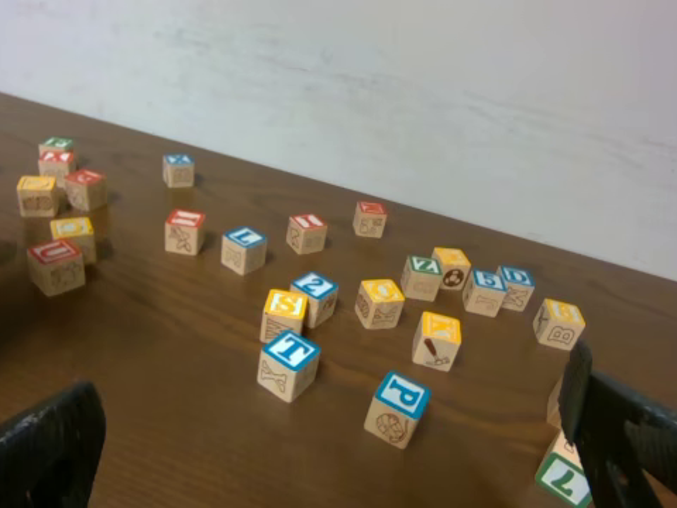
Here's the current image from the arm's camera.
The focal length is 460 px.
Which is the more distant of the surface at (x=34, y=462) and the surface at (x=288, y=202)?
the surface at (x=288, y=202)
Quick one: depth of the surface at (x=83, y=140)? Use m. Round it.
0.61 m
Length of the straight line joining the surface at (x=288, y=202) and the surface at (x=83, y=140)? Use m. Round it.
0.30 m
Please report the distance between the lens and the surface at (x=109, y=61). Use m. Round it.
0.65 m
